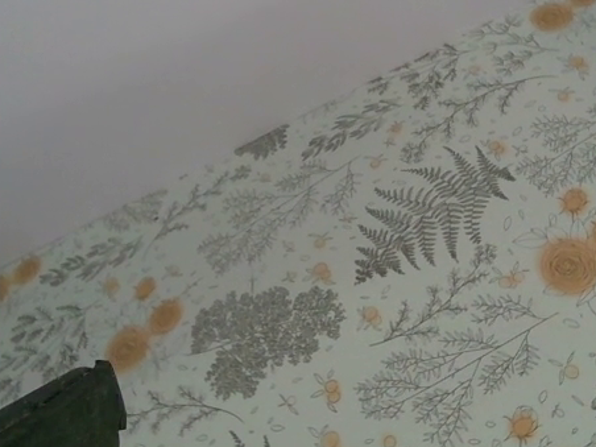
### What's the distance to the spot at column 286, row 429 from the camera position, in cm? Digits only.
42.2

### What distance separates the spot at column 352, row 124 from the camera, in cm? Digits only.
53.9

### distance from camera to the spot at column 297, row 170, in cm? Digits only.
53.5

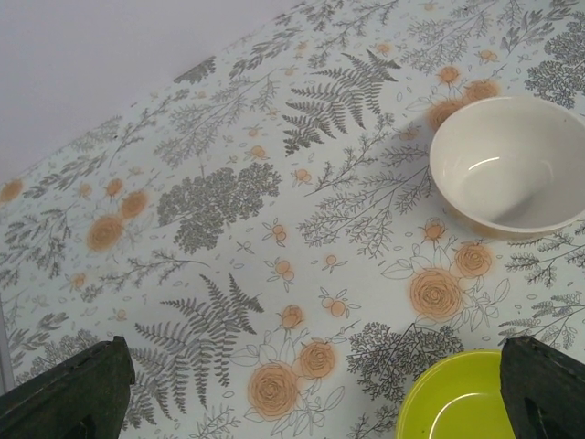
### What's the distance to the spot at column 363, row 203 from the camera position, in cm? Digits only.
35.4

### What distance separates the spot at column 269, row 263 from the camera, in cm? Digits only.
35.1

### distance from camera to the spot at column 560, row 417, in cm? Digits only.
7.2

